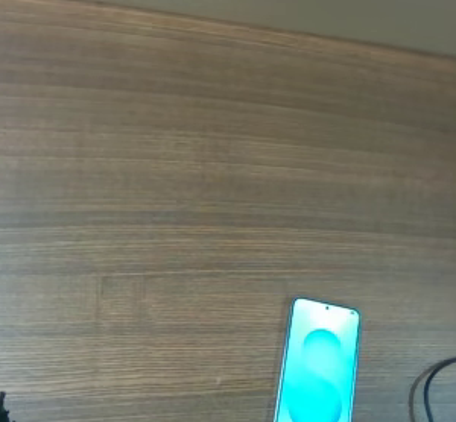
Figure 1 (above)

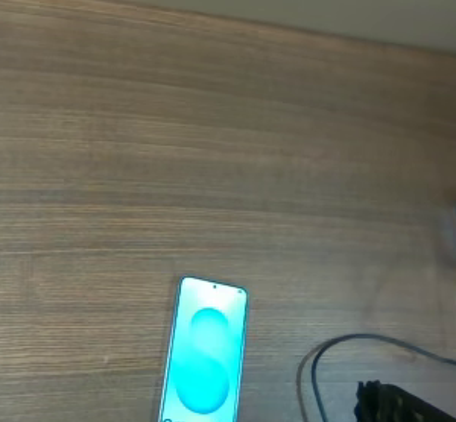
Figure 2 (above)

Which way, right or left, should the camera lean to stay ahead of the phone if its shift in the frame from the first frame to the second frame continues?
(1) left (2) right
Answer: (1) left
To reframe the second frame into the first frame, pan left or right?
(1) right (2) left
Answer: (2) left
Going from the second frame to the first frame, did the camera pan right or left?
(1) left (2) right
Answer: (1) left
